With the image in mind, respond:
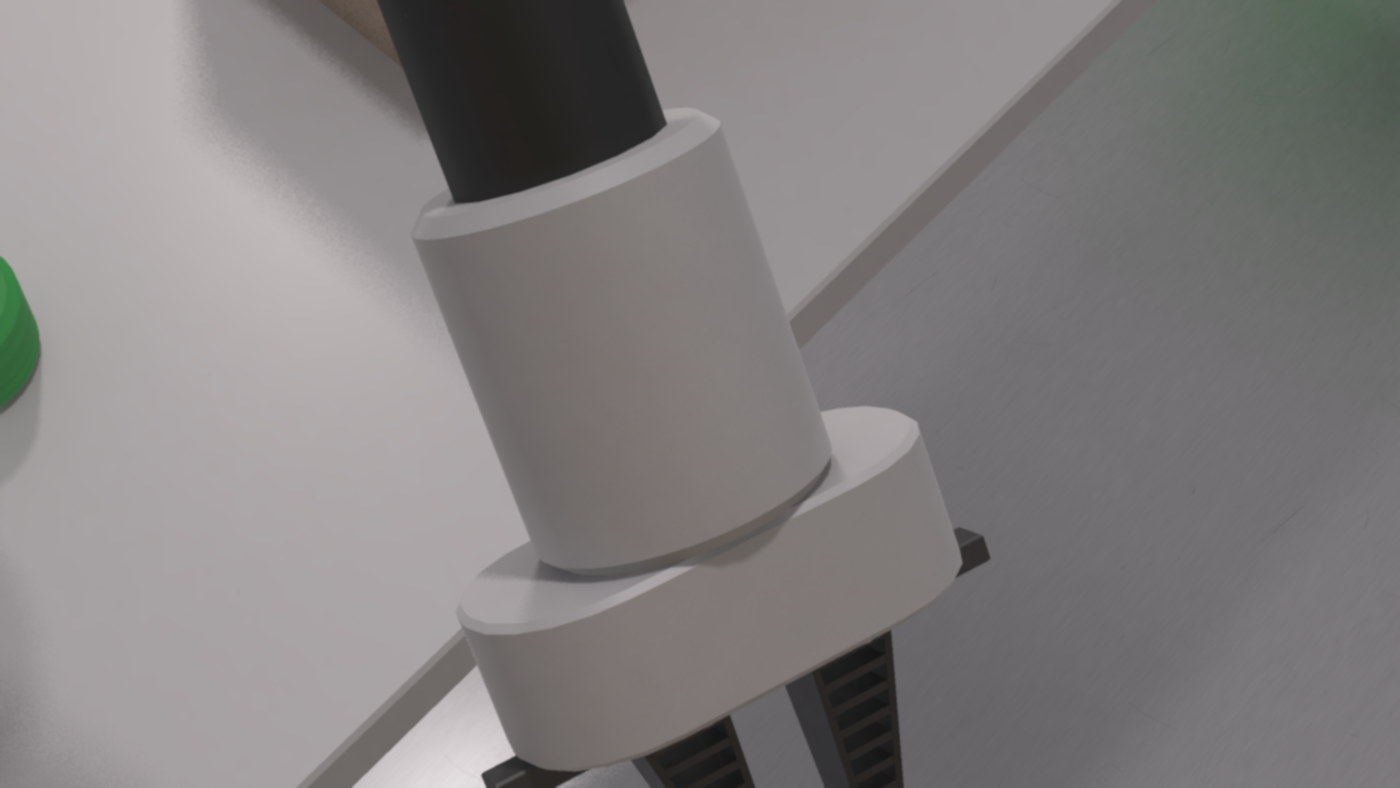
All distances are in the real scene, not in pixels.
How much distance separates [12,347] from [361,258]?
136 mm

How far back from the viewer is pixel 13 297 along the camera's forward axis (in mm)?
791

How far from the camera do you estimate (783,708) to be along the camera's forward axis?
1672 millimetres

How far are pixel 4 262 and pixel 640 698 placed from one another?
0.505 m

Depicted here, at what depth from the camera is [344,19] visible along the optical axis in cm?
91.3

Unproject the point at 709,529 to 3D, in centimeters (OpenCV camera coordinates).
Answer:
(0.2, 2.3, 37.1)

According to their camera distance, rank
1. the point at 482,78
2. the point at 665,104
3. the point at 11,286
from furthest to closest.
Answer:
1. the point at 665,104
2. the point at 11,286
3. the point at 482,78

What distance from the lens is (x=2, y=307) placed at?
0.786m

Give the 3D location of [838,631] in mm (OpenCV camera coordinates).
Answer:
(25, 43, 387)

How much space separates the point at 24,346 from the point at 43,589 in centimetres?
9.7

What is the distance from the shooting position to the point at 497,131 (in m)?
0.361

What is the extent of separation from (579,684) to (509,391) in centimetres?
5.2

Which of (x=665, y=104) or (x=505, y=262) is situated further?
(x=665, y=104)

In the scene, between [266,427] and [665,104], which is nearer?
[266,427]

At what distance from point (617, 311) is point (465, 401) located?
0.448 meters

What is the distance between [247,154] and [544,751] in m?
0.539

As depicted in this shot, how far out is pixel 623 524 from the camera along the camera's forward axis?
14.62 inches

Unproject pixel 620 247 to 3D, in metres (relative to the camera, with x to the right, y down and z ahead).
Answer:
(-0.013, -0.024, 0.358)

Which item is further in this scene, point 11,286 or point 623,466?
point 11,286

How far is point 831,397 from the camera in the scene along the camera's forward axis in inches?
72.37

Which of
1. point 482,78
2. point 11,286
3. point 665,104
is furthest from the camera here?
point 665,104

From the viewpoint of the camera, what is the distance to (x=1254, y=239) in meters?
1.930

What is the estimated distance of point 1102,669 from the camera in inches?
66.44
